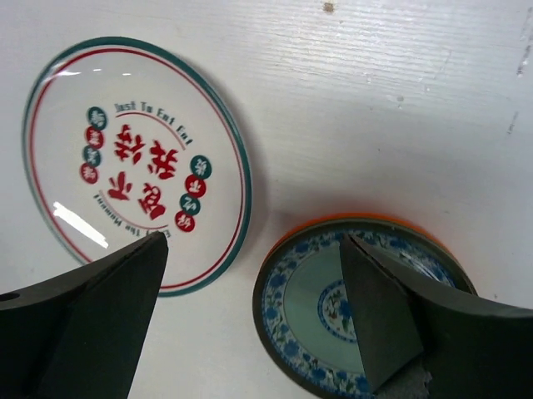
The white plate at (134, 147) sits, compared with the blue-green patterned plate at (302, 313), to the left in the photo.
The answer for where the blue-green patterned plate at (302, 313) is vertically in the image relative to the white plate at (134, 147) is down.
